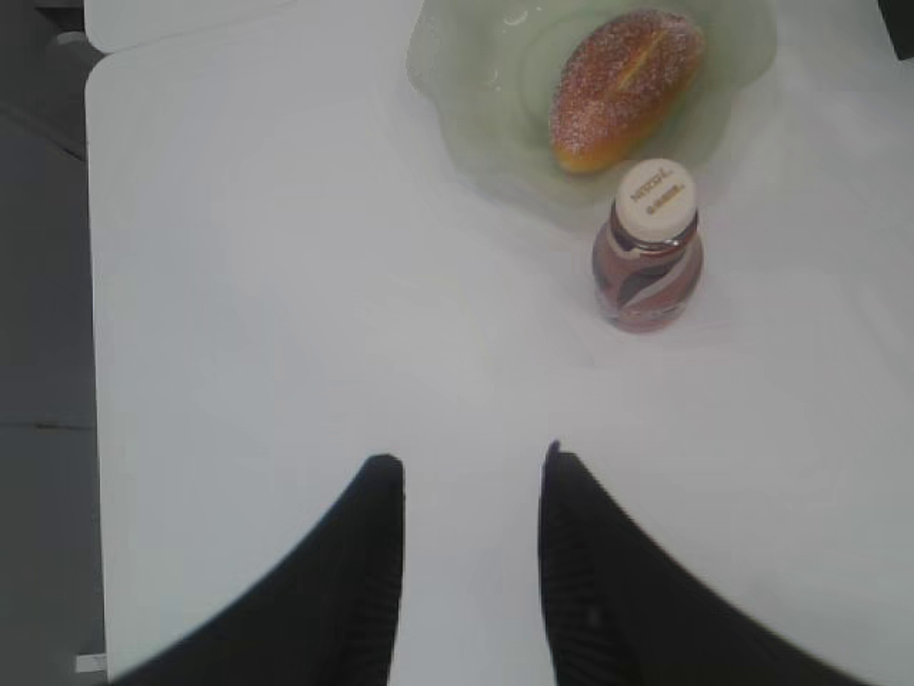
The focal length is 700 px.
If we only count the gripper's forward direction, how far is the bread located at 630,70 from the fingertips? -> Still 32.9 centimeters.
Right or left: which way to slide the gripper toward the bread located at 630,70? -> For the bread located at 630,70, it's right.
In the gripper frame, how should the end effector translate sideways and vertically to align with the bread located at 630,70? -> Move the gripper 9.5 centimeters right and 6.0 centimeters up.
